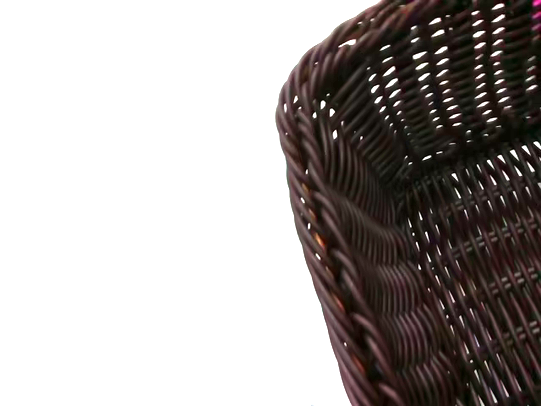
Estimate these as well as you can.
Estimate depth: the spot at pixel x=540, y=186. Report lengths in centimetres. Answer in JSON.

{"result_cm": 36.1}

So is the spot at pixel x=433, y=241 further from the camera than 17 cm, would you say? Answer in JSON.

{"result": true}

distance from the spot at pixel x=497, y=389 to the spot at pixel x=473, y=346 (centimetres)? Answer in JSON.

{"result_cm": 2.8}

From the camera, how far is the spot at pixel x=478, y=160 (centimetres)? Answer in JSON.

{"result_cm": 37.6}

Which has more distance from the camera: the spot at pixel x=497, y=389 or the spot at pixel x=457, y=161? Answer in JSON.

{"result": "spot at pixel x=457, y=161"}

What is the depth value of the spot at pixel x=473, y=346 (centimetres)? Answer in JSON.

{"result_cm": 33.9}

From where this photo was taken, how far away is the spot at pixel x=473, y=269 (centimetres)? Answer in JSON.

{"result_cm": 35.8}

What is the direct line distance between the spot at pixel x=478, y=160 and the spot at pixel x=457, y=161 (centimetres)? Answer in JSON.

{"result_cm": 1.4}

